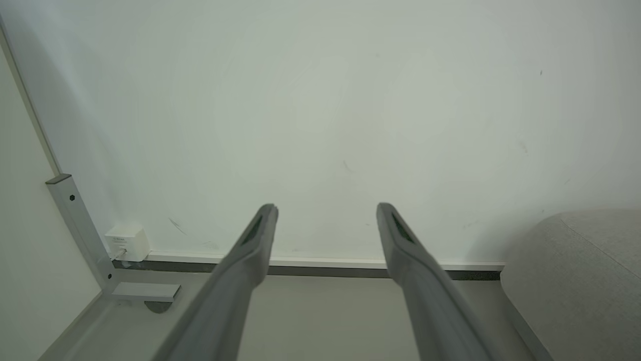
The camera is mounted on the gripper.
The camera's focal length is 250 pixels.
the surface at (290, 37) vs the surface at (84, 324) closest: The surface at (290, 37)
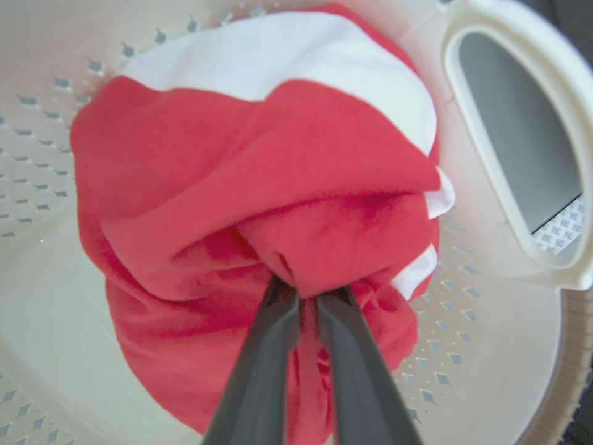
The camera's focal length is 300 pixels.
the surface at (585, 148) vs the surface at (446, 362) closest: The surface at (585, 148)
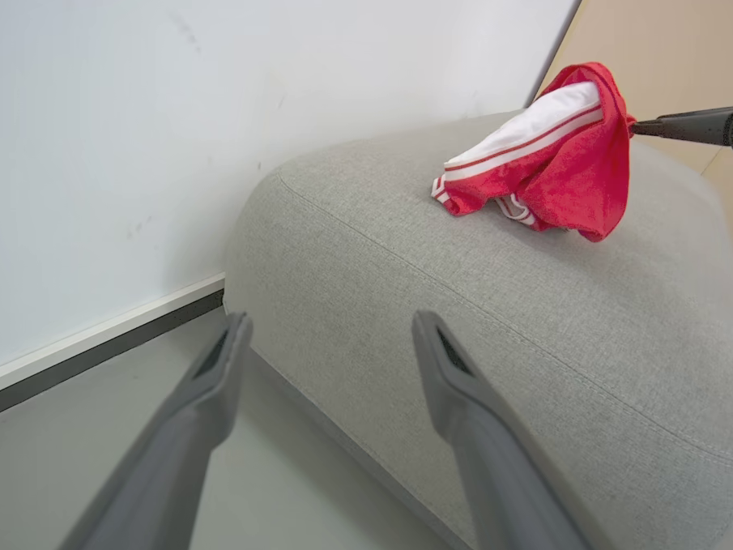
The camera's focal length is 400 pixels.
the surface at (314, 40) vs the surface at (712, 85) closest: The surface at (314, 40)
